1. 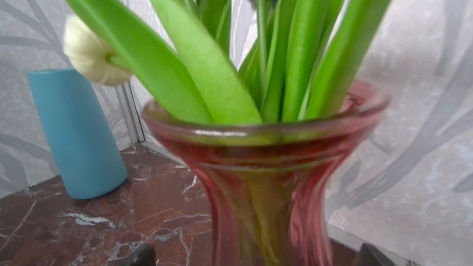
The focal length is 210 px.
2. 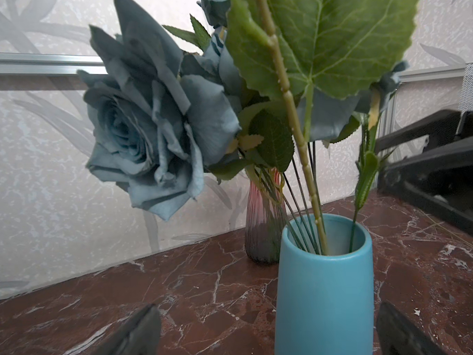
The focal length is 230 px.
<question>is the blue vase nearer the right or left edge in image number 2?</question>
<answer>Right</answer>
